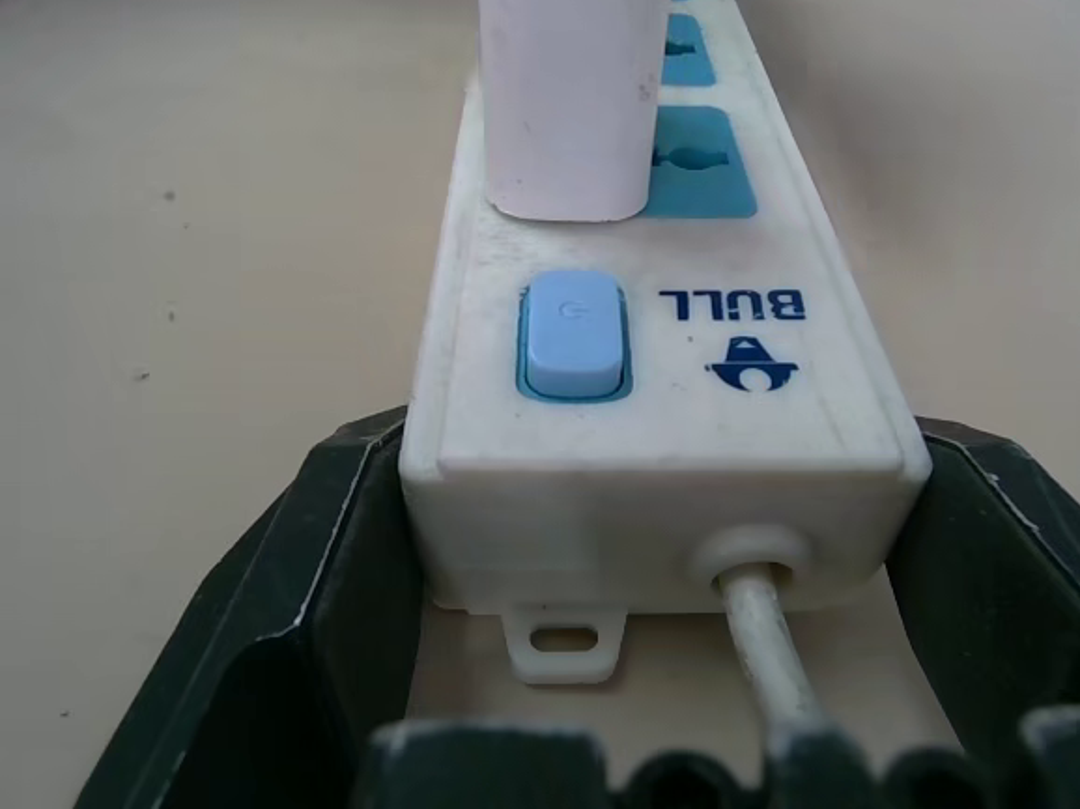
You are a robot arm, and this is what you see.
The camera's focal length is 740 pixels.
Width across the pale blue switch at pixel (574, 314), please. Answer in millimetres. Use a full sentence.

For the pale blue switch at pixel (574, 314), the width is 10 millimetres.

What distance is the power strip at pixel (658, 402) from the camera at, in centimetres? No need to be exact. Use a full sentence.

From where the picture was taken, the power strip at pixel (658, 402) is about 8 centimetres away.

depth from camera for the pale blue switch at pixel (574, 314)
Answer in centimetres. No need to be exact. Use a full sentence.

Looking through the camera, the pale blue switch at pixel (574, 314) is about 8 centimetres away.

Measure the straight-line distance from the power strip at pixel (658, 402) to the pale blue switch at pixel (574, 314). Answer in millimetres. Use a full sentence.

The distance of the power strip at pixel (658, 402) from the pale blue switch at pixel (574, 314) is about 13 millimetres.

